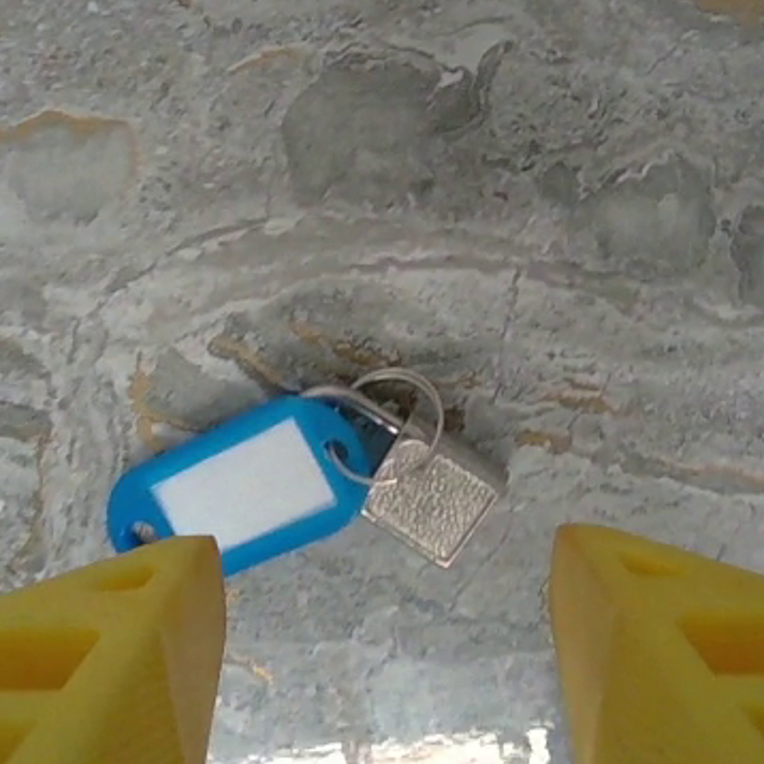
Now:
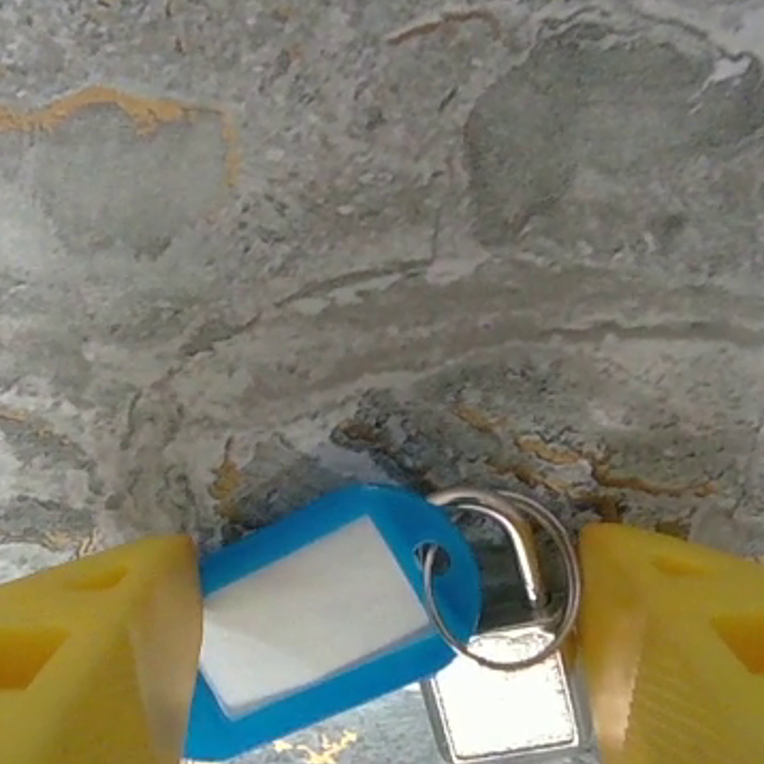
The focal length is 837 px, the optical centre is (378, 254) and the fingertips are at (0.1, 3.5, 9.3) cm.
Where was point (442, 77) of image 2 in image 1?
[265, 94]
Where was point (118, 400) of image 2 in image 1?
[65, 326]
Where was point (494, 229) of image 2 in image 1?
[306, 195]
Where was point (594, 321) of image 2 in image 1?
[379, 257]
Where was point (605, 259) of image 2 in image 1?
[382, 212]
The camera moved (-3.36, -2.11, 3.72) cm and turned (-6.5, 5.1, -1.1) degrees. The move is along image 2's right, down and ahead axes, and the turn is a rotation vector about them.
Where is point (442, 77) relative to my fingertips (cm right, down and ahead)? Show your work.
In image 1: (265, 94)
Lens distortion: small
With the camera's turn undone = (265, 94) rotated by (6.5, -5.1, 1.1) degrees = (188, -14)
Disparity in x = 188 - 442 = -254 px
Pixels from centre = 188 - 378 = -190 px
Depth = (focal length · move right - pixels from centre · move ahead) / disparity = (837 · (-3.36) - (-190) · 3.72) / (-254) = (-2812.32 - (-706.8)) / (-254) = -2105.52 / (-254) = 8.3 cm
Right of the camera = (x - centre x) · depth / focal length = (442 - 378) · 8.3 / 837 = 0.6 cm
Down from the camera = (y - centre y) · depth / focal length = (77 - 254) · 8.3 / 837 = -1.8 cm
From the fingertips = (right, down, depth) - fingertips = (0.6, -1.8, 8.3) - (0.1, 3.5, 9.3) = (0.5, -5.3, -1.0) cm
Would closing now pinch that exact spot? no
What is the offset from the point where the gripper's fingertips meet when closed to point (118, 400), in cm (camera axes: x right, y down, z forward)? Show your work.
In image 1: (65, 326)
Lens distortion: small
With the camera's turn undone = (65, 326) rotated by (6.5, -5.1, 1.1) degrees = (-23, 225)
Disparity in y = 225 - 400 = -175 px
Pixels from centre = 225 - 254 = -29 px
Depth = (focal length · move down - pixels from centre · move ahead) / disparity = (837 · (-2.11) - (-29) · 3.72) / (-175) = (-1766.07 - (-107.88)) / (-175) = -1658.19 / (-175) = 9.5 cm
Right of the camera = (x - centre x) · depth / focal length = (118 - 378) · 9.5 / 837 = -3.0 cm
Down from the camera = (y - centre y) · depth / focal length = (400 - 254) · 9.5 / 837 = 1.7 cm
From the fingertips = (right, down, depth) - fingertips = (-3.0, 1.7, 9.5) - (0.1, 3.5, 9.3) = (-3.1, -1.8, 0.2) cm
Would closing now pinch that exact spot? maybe
